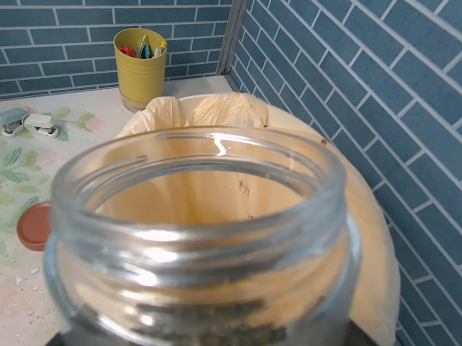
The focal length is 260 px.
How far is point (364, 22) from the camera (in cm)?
43.7
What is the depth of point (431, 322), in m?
0.44
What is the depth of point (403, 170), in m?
0.43
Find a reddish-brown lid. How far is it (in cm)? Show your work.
Position in the image: (34, 226)
Edges: (33, 250), (34, 204)
Size in the image = √((34 - 33)² + (250 - 204)²) = 46 px
Actual size ≈ 7.8 cm
Depth = focal length × actual size / size in the image = 260 × 7.8 / 46 = 44.1 cm
